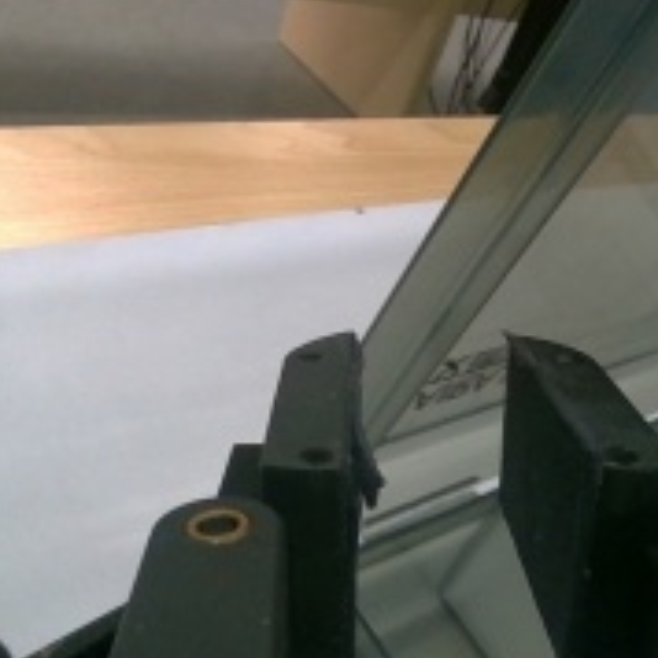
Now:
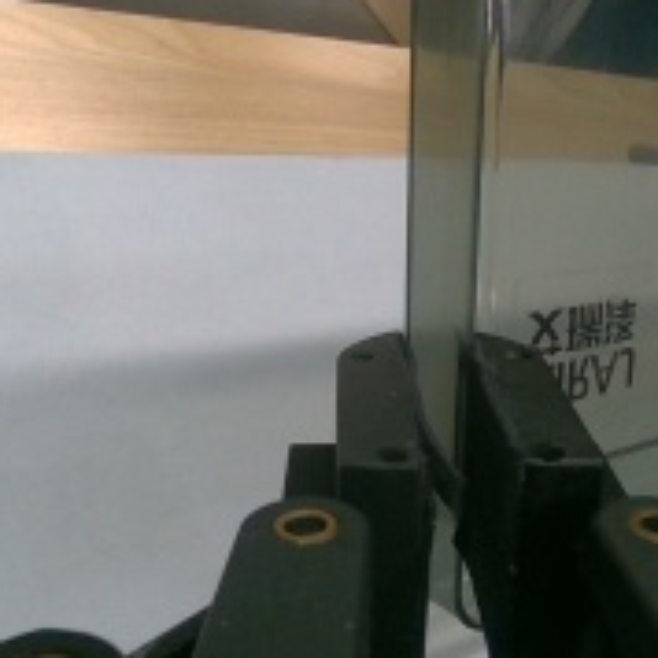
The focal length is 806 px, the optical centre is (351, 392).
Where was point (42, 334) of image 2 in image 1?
out of view
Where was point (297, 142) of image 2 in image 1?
[203, 214]
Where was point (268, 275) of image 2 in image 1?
[170, 325]
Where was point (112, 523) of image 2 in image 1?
[49, 521]
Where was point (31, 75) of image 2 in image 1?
out of view
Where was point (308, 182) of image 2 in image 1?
[203, 248]
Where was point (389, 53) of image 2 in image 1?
[285, 127]
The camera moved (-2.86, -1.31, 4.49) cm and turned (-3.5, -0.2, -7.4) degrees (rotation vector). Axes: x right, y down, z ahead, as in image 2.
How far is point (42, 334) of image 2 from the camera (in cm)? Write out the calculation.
In image 1: out of view, so can't triangulate
Depth by eye ≈ 15.3 cm
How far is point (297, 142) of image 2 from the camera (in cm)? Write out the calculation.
In image 1: (203, 214)
Lens distortion: small
With the camera's turn undone = (203, 214) rotated by (3.5, 0.2, 7.4) degrees = (231, 144)
Parallax in x = 231 − 297 = -66 px
Pixels from centre = 231 − 351 = -120 px
Depth = (focal length × move right − pixels from centre × move ahead) ÷ parallax = (806 × (-2.86) − (-120) × 4.49) ÷ (-66) = (-2305.16 − (-538.8)) ÷ (-66) = -1766.36 ÷ (-66) = 26.8 cm
